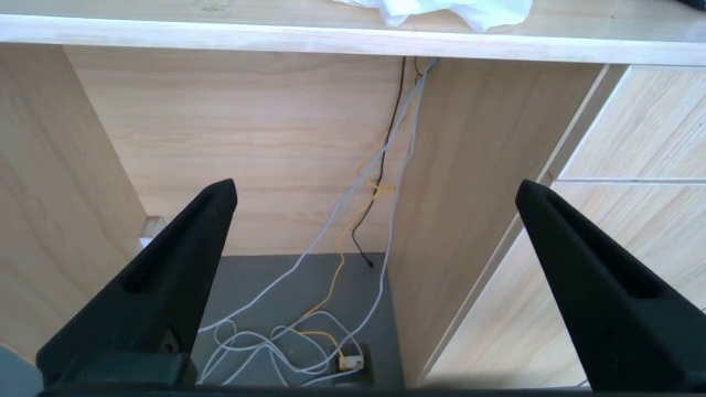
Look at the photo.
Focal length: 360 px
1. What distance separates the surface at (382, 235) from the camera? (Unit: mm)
Roughly 1139 millimeters from the viewpoint.
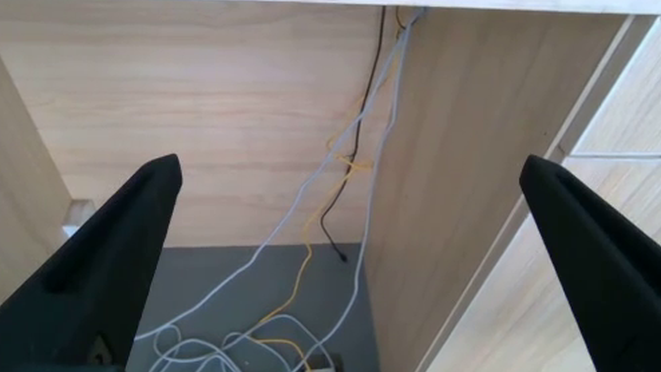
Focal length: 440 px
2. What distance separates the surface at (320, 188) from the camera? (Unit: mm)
Roughly 1048 millimeters from the viewpoint.
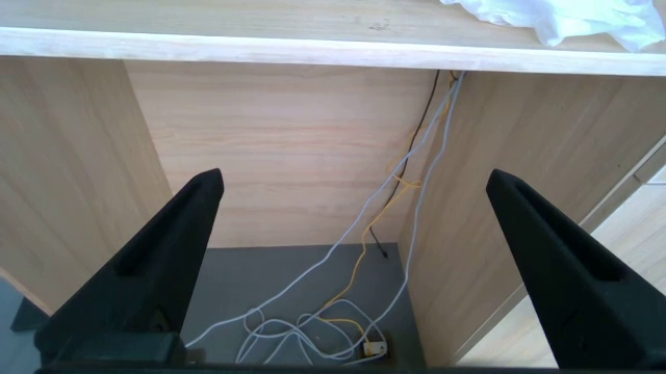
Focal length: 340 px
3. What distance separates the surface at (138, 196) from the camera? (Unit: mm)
Roughly 764 millimeters from the viewpoint.
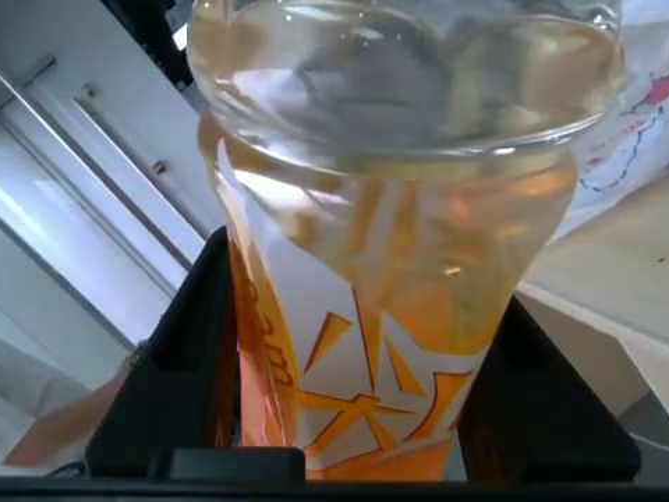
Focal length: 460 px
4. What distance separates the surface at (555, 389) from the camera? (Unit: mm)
Roughly 79 millimeters from the viewpoint.
